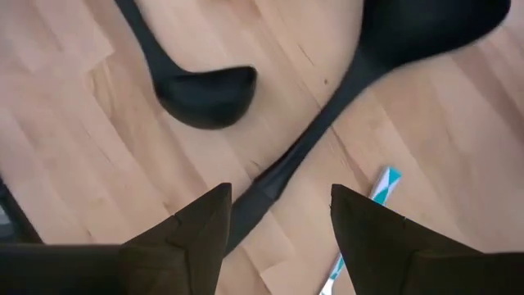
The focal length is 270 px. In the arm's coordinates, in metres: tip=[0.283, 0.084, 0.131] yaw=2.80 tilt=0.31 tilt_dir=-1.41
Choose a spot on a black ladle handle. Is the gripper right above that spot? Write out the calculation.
Black ladle handle: at (251, 206)
Where the gripper would land: (294, 158)
Offset right in the picture: about -0.038 m
Offset up in the picture: about -0.044 m
Picture right, in the arm's axes = (cos(yaw), sin(yaw)) = (cos(2.80), sin(2.80)) = (-0.942, 0.335)
Picture up, in the arm's axes = (-sin(yaw), cos(yaw)) = (-0.335, -0.942)
Move = offset right * picture right + offset up * picture up = -0.038 * (-0.942, 0.335) + (-0.044) * (-0.335, -0.942) = (0.051, 0.029) m
Target = tip + move = (0.283, 0.084) + (0.051, 0.029) = (0.334, 0.113) m
Length of the move = sqrt(0.051^2 + 0.029^2) = 0.059 m
Lined up (within 0.02 m)? 0.059 >= 0.02, so no
